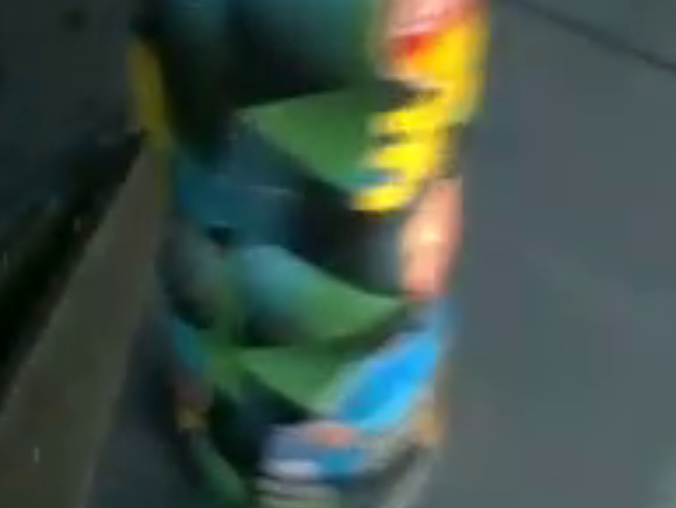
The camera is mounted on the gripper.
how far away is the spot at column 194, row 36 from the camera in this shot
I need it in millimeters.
Looks like 195 millimeters.
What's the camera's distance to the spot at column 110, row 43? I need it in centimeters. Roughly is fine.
Roughly 31 centimeters.
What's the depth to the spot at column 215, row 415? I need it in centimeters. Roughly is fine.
About 27 centimeters.
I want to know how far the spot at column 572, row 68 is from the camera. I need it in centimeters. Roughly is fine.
The spot at column 572, row 68 sits about 37 centimeters away.
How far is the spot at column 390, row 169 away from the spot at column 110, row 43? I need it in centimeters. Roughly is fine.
Approximately 13 centimeters.
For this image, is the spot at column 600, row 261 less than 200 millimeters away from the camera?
no
